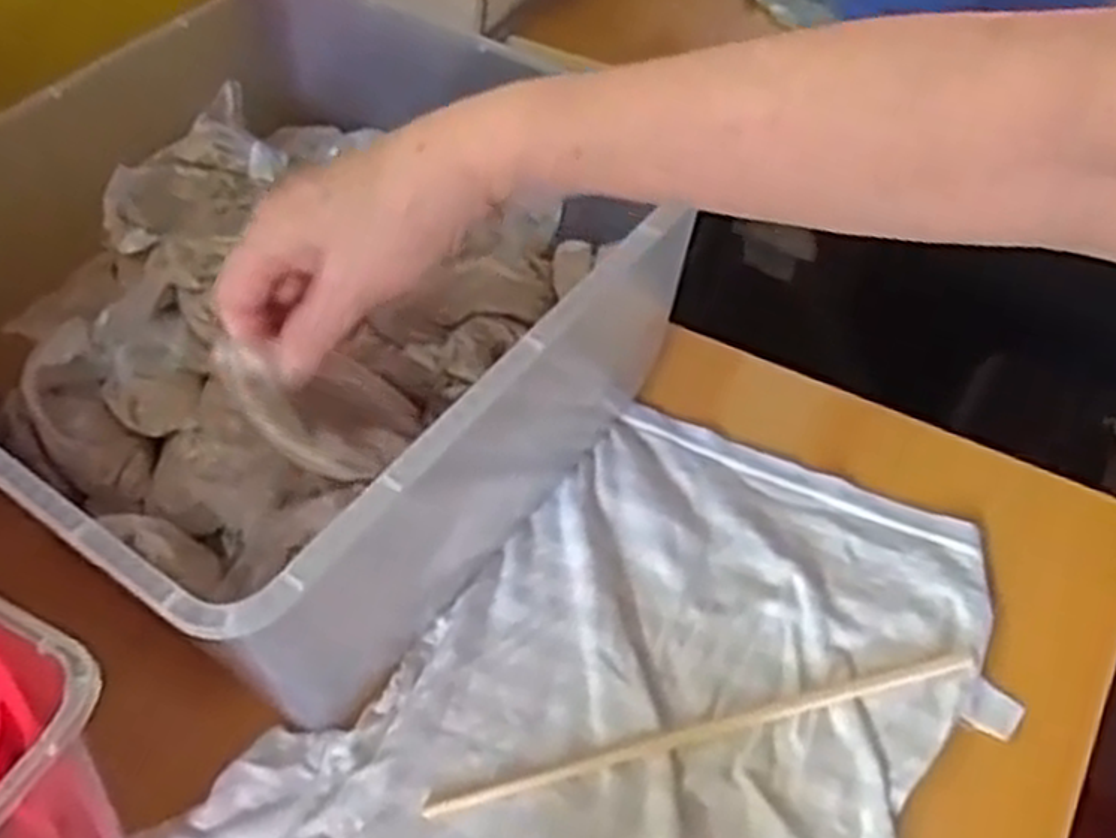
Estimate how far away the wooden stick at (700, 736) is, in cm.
45.3
